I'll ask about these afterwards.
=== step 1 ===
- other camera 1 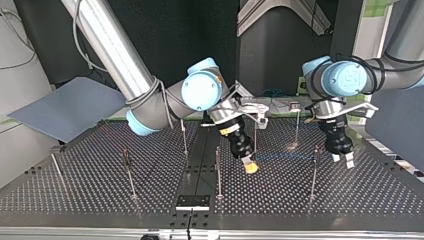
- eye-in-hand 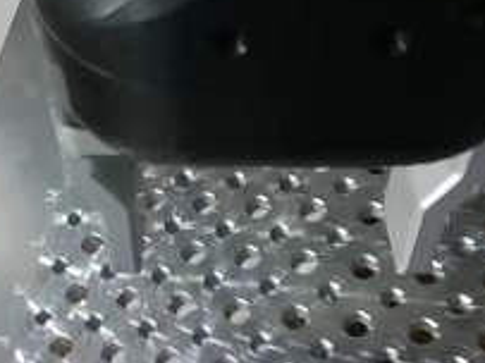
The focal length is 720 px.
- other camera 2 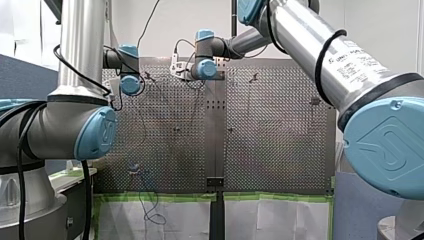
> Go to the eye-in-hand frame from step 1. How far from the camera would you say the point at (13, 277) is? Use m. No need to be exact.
0.27 m
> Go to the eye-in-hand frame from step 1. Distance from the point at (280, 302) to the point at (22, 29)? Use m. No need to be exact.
0.18 m
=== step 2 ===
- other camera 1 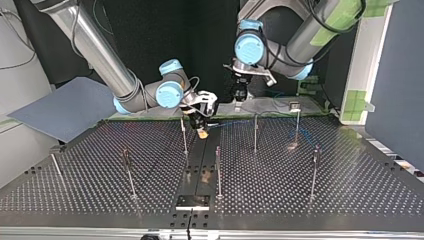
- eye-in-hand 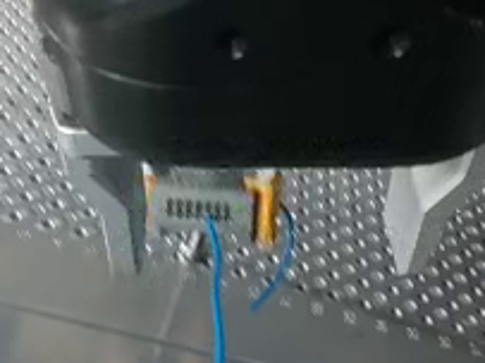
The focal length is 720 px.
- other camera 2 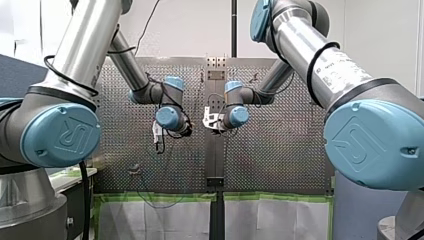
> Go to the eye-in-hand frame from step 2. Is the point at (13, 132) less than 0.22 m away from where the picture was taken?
no
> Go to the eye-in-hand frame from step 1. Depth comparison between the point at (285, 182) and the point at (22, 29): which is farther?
the point at (22, 29)
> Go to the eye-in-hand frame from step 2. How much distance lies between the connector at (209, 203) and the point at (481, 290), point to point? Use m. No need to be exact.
0.27 m
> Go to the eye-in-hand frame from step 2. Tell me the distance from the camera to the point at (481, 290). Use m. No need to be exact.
0.49 m
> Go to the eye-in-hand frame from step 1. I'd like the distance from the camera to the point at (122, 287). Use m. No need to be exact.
0.26 m
